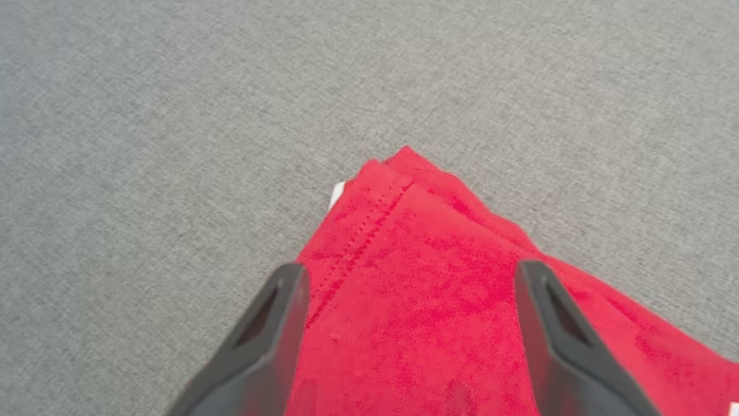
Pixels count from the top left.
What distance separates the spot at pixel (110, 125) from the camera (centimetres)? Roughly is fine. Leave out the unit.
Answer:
24
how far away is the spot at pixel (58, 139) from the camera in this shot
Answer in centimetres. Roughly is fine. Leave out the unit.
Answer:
24
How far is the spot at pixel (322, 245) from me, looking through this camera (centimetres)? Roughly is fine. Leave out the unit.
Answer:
19
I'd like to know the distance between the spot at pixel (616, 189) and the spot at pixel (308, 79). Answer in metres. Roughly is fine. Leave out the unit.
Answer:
0.15
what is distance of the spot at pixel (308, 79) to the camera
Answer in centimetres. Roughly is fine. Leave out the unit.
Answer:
26
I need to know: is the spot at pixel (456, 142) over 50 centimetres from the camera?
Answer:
no
